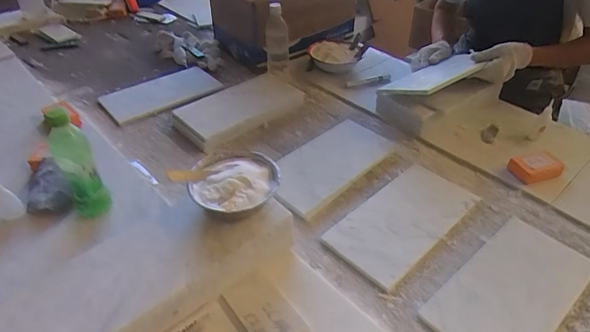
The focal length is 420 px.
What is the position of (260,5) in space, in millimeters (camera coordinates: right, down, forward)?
(-92, -425, 1107)

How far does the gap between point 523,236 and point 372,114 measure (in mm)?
461

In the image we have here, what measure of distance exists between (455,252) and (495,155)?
31.3 cm

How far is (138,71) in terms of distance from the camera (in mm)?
1281

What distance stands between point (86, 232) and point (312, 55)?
2.542 ft

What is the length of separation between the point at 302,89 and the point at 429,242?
22.47 inches

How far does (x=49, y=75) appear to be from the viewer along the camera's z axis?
1274 millimetres

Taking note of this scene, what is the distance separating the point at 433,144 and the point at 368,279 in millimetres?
399

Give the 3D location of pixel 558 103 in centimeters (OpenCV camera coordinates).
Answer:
(77.8, -18.3, 122.7)

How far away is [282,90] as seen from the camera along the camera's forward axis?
3.710 ft

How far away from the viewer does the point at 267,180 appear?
694mm

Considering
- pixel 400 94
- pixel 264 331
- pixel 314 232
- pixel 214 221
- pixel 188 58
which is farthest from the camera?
pixel 188 58

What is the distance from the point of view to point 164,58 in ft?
4.589

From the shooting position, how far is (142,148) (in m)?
0.984

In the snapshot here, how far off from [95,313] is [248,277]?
0.215m

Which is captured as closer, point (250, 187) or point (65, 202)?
point (250, 187)

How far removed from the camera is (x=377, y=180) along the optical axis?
0.875 meters

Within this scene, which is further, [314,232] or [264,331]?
[314,232]

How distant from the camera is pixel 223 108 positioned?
3.398 feet

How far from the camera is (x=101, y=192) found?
2.519 feet

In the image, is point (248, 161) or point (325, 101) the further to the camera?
point (325, 101)

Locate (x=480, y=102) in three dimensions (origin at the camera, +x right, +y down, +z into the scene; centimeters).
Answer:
(45.2, -15.5, 101.3)

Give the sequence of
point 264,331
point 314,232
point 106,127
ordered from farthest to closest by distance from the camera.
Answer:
point 106,127 → point 314,232 → point 264,331
